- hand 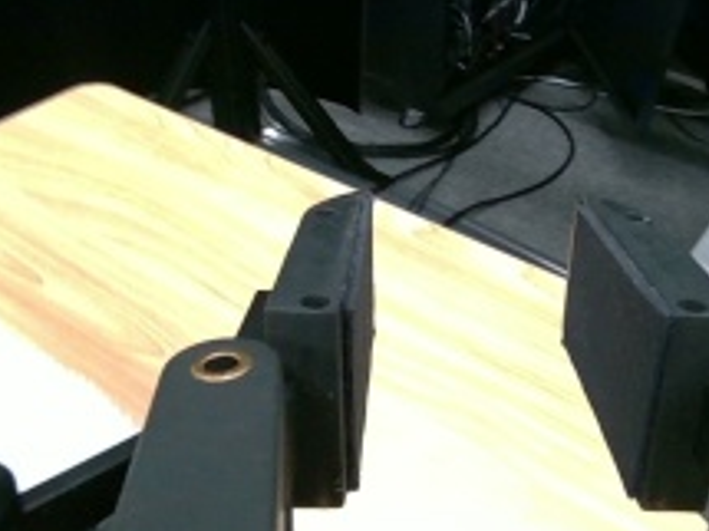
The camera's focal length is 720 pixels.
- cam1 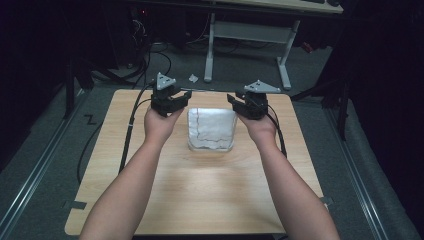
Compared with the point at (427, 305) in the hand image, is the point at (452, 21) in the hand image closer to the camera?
No
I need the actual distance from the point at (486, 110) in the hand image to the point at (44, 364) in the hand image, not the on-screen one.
Close to 154.8cm.
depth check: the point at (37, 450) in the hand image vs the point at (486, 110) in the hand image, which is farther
That's the point at (486, 110) in the hand image.
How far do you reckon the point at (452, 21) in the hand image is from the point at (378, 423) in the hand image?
roughly 133.1cm
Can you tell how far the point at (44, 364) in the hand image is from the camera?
Its depth is about 38.3cm.
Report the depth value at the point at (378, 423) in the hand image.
Its depth is about 34.8cm.
